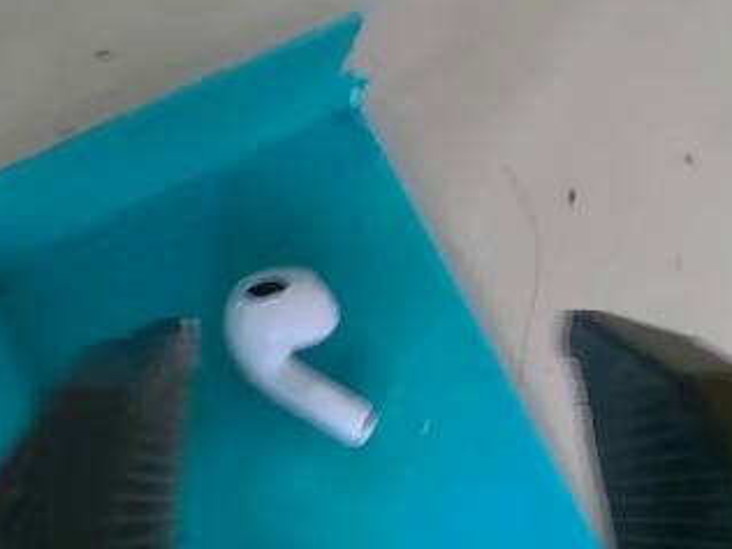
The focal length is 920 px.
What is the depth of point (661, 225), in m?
0.178
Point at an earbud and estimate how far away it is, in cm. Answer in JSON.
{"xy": [281, 311], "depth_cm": 14.7}
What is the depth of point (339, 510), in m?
0.155
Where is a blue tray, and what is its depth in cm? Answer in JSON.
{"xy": [455, 478], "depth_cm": 15.8}
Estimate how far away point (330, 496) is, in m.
0.155
